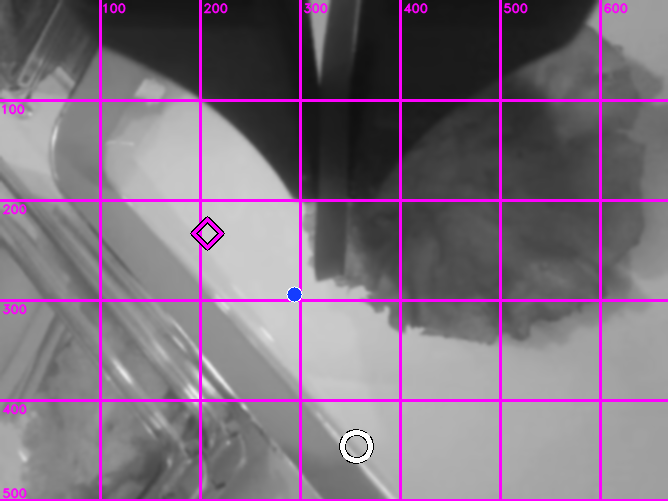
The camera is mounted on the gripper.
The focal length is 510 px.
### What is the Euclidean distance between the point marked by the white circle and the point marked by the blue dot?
70 millimeters.

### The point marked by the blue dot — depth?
228 millimeters.

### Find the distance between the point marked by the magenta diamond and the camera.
250 millimeters.

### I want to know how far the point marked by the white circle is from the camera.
215 millimeters.

